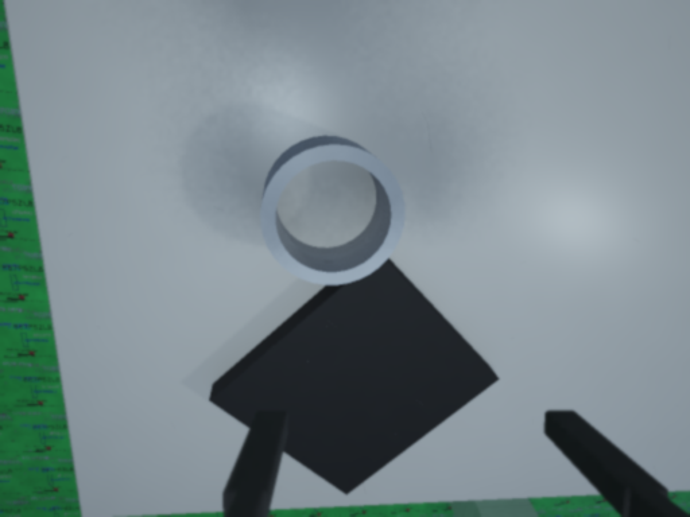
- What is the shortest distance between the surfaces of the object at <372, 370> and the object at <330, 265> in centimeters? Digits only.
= 0.4
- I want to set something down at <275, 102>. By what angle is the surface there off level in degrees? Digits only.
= 0
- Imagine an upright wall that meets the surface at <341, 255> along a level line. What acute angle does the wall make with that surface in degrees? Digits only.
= 0
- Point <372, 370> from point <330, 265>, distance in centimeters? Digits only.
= 11.2
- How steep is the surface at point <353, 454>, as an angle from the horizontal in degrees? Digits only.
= 0
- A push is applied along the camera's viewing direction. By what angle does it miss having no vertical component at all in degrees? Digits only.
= 66
